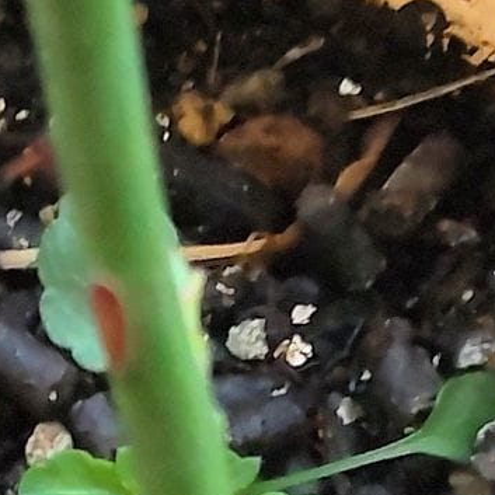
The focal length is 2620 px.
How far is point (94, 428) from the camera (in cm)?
25.1
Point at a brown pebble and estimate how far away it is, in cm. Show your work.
Position in the image: (275, 150)
Opposite edges: (220, 138), (323, 163)
Apparent size = √((323 − 220)² + (163 − 138)²) = 106 px
Actual size ≈ 1.1 cm
Distance from the camera = focal length × actual size / apparent size = 2620 × 1.1 / 106 = 27.2 cm
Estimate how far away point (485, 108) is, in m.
0.266
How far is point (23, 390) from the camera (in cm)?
25.2
